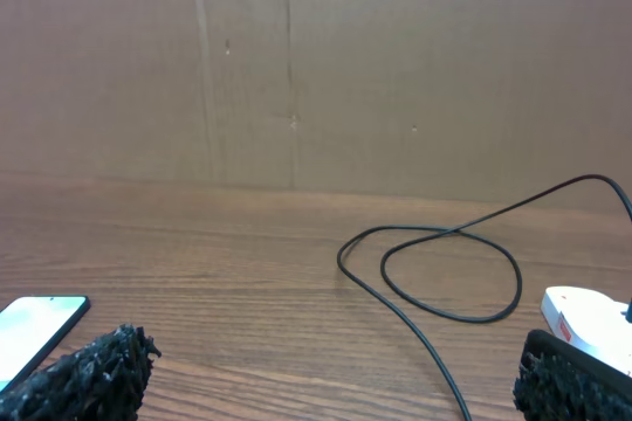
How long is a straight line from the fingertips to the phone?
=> 37.5 cm
